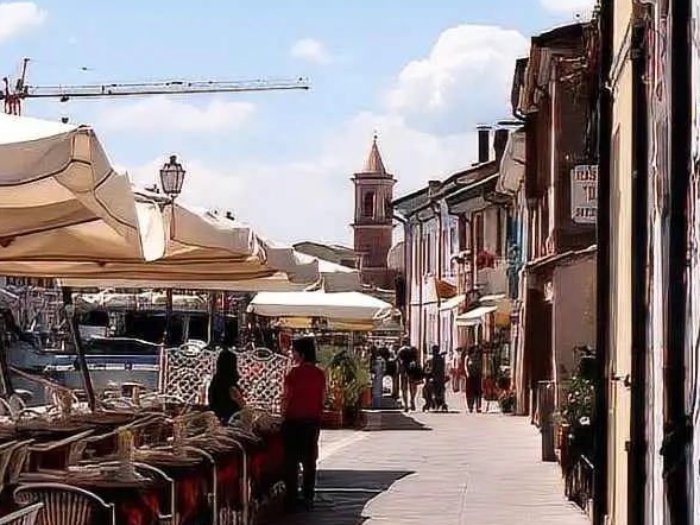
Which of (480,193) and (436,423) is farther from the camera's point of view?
(480,193)

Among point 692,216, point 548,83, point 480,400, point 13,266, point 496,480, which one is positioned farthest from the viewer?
point 480,400

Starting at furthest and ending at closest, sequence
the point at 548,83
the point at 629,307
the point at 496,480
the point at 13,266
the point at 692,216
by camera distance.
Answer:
the point at 548,83 → the point at 496,480 → the point at 13,266 → the point at 629,307 → the point at 692,216

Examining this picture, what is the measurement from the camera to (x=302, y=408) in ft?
59.3

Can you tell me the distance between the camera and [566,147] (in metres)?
32.5

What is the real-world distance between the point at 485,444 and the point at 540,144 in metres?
8.25

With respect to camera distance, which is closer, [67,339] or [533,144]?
[533,144]

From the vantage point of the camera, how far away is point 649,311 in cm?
1042

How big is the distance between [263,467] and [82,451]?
4.40 m

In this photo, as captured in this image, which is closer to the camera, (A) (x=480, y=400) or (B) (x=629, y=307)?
(B) (x=629, y=307)

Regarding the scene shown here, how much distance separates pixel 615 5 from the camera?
580 inches

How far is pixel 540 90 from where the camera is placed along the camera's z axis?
3475cm

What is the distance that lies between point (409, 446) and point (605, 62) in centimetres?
1511

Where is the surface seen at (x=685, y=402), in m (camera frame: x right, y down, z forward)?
(1.49, 0.62, 7.97)

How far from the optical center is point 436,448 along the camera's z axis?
29.0m

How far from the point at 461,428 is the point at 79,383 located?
11387 millimetres

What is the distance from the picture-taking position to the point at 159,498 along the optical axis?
11946mm

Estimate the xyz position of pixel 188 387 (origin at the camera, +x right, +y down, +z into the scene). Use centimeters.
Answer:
(-219, 170, 2421)

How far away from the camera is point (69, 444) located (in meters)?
13.0

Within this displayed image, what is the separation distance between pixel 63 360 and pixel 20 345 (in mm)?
1810

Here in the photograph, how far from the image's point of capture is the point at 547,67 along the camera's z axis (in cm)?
3371

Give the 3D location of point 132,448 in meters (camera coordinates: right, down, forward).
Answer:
(-1.43, 1.22, 11.70)

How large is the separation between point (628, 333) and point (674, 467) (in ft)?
15.0
